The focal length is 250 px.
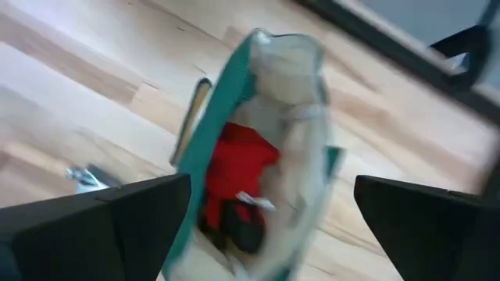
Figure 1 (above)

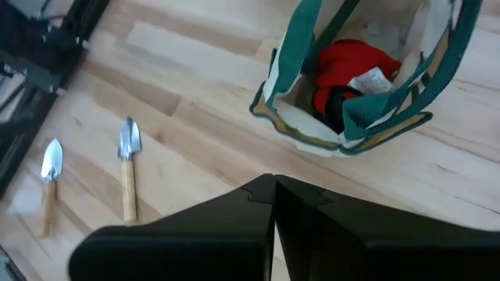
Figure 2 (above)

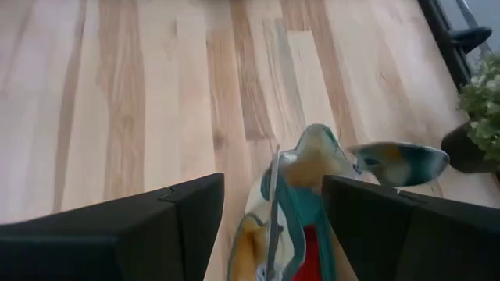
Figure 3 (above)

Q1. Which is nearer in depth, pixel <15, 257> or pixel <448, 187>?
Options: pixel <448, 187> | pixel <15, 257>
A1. pixel <15, 257>

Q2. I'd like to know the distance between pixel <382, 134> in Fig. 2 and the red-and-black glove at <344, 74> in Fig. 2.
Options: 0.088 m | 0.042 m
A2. 0.088 m

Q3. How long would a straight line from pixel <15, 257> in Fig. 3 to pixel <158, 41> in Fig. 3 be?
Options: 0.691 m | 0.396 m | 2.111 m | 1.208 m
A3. 0.396 m

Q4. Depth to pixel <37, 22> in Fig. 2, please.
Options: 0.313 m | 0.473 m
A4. 0.473 m

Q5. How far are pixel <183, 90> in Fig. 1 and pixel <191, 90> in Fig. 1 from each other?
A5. 0.011 m

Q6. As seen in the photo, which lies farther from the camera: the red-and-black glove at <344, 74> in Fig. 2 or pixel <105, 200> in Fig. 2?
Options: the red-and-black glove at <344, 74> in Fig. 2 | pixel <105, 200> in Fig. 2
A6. pixel <105, 200> in Fig. 2

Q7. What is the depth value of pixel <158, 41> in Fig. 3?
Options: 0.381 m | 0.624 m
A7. 0.381 m

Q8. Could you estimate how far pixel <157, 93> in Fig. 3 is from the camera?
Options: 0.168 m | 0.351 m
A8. 0.351 m

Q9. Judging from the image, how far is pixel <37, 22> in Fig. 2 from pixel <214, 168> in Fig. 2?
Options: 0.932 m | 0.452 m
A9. 0.452 m

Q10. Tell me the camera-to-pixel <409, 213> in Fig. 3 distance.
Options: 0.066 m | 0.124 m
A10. 0.066 m

